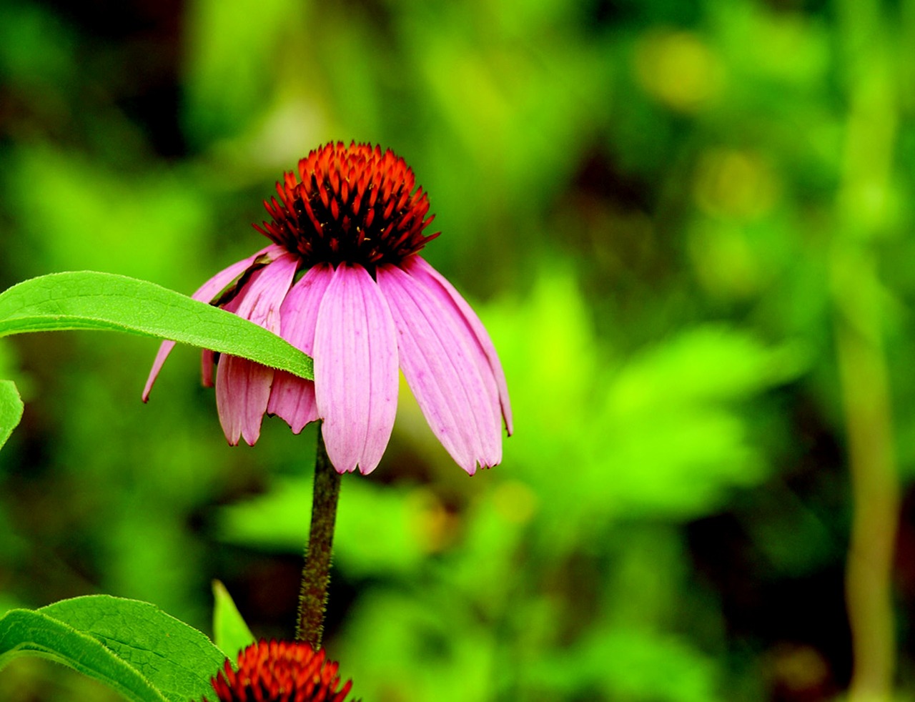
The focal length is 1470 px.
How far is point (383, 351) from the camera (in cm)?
26.2
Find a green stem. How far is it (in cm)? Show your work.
Pixel: (317, 548)
Endpoints: (310, 643), (319, 427)
Size in pixels = √((319 - 310)² + (643 - 427)²) = 216 px
Real size ≈ 3.8 cm
Distance from the camera = focal length × real size / size in pixels = 1470 × 3.8 / 216 = 25.9 cm
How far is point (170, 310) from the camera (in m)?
0.24
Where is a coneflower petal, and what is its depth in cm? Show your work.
Pixel: (444, 368)
Endpoints: (396, 267), (490, 465)
Size in pixels = √((490 - 396)² + (465 - 267)²) = 219 px
Real size ≈ 4.0 cm
Distance from the camera = focal length × real size / size in pixels = 1470 × 4.0 / 219 = 26.8 cm
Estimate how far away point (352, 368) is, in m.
0.26
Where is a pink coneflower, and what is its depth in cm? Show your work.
Pixel: (357, 319)
Endpoints: (283, 181), (470, 472)
Size in pixels = √((470 - 283)² + (472 - 181)²) = 346 px
Real size ≈ 6.4 cm
Distance from the camera = focal length × real size / size in pixels = 1470 × 6.4 / 346 = 27.2 cm
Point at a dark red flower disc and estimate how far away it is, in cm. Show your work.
Pixel: (349, 208)
Endpoints: (264, 204), (428, 208)
Size in pixels = √((428 - 264)² + (208 - 204)²) = 164 px
Real size ≈ 3.3 cm
Distance from the camera = focal length × real size / size in pixels = 1470 × 3.3 / 164 = 29.6 cm
